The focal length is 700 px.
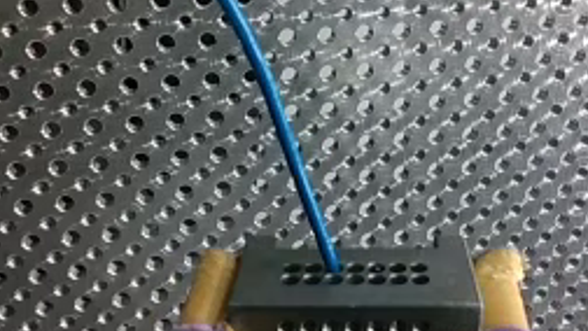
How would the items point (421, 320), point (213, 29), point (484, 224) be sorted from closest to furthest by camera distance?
point (421, 320) < point (213, 29) < point (484, 224)

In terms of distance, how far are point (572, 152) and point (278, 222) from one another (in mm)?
175

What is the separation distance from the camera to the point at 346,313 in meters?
0.113

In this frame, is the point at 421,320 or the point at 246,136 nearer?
the point at 421,320

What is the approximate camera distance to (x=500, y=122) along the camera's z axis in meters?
0.388

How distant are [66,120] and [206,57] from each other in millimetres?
76

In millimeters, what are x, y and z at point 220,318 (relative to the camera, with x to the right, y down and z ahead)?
(-12, 26, 120)

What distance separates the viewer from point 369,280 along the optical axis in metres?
0.119

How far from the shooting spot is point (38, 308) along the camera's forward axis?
395 mm

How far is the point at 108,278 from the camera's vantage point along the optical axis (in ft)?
1.287

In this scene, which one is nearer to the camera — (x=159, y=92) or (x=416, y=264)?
(x=416, y=264)

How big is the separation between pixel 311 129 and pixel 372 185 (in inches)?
1.87

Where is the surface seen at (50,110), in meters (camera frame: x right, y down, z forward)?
(-0.120, -0.027, 0.359)

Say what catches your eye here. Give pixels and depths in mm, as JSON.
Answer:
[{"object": "dark hole-dotted connector", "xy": [351, 299], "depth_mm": 114}]

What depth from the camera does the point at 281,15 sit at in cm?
35.5

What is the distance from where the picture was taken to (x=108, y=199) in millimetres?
382

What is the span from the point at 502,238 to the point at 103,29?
251 mm

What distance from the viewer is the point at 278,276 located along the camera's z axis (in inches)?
4.80
